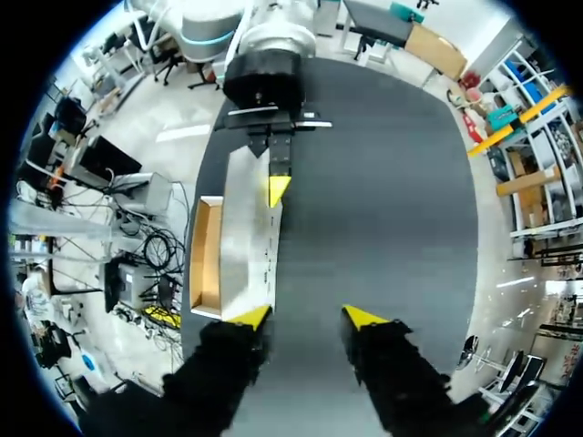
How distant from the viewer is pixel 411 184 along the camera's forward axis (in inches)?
14.25

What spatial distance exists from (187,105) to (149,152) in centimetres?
53.7

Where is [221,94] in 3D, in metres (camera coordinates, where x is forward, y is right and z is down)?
(1.210, -0.714, -1.198)

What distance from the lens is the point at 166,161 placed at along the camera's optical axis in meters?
1.098

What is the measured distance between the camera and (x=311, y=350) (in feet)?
1.005

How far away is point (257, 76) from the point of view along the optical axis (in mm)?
108

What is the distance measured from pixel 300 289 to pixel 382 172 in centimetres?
28.3

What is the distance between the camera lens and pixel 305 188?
1.127 feet

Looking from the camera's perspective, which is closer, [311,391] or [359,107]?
[311,391]

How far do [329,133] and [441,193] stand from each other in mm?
300

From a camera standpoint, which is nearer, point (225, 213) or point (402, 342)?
point (402, 342)

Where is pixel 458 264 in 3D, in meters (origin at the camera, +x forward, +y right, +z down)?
(0.348, 0.374, 0.076)

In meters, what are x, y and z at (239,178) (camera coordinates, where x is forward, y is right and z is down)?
(0.131, -0.048, -0.040)

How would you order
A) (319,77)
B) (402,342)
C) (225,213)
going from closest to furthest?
(402,342) < (225,213) < (319,77)

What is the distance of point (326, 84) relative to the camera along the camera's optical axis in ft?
1.268

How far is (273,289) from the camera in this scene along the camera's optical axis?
0.300 metres

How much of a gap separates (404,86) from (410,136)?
241 mm

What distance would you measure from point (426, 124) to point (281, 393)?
76.1 cm

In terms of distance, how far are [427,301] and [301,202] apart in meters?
0.339

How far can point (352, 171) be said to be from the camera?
0.355 metres

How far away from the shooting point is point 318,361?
0.996ft

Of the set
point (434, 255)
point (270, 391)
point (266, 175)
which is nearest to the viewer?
point (266, 175)

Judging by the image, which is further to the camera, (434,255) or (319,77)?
(319,77)
